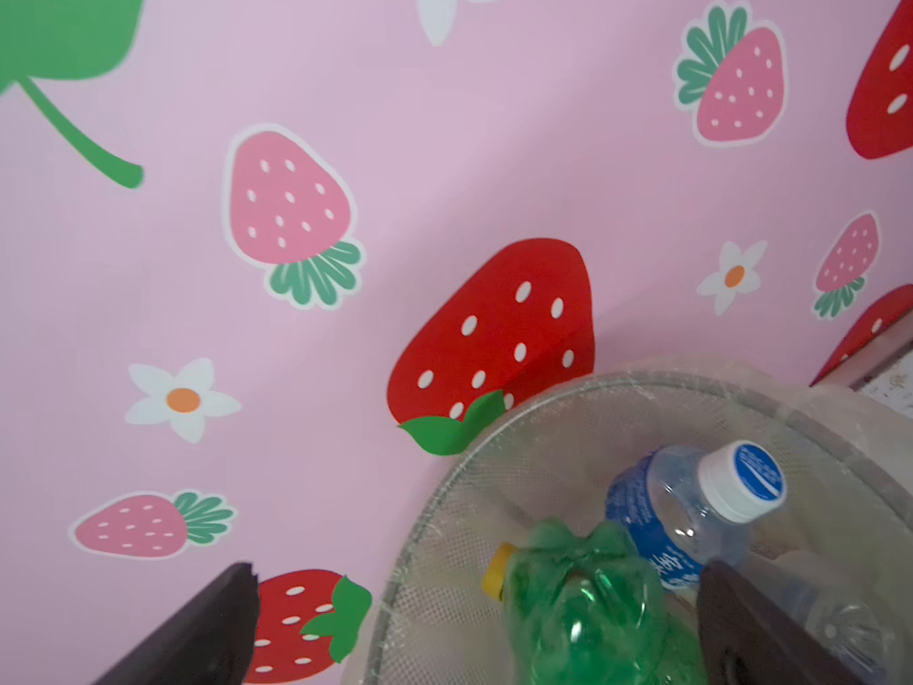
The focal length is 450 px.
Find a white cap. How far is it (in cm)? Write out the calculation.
Position in the image: (738, 472)
Edge pixels: (705, 500), (777, 463)
Span in pixels = √((777 - 705)² + (500 - 463)²) = 81 px
Physical span ≈ 3.6 cm
Distance from the camera = focal length × physical span / span in pixels = 450 × 3.6 / 81 = 20.0 cm
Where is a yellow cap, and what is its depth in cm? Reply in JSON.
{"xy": [496, 570], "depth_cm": 27.3}
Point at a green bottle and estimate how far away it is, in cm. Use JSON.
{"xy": [613, 683], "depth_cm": 21.7}
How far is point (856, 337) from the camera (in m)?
0.465
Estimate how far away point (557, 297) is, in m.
0.332
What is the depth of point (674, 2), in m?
0.252
